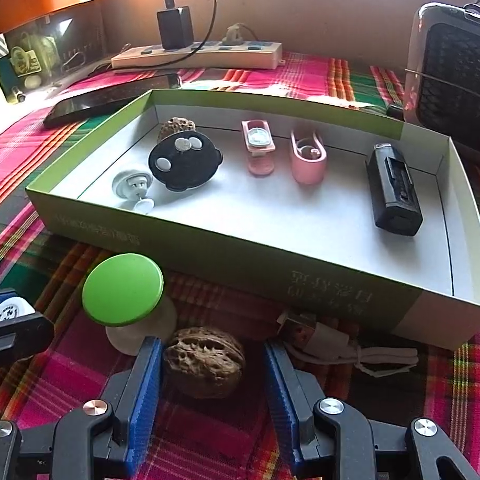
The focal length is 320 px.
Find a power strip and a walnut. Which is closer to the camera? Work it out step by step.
Power strip: pixel (253, 54), depth ≈ 35.2 cm
Walnut: pixel (204, 358), depth ≈ 10.5 cm
Compare the depths: 10.5 < 35.2
Answer: walnut
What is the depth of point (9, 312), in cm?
13.1
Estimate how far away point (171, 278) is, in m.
0.157
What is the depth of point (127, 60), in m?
0.408
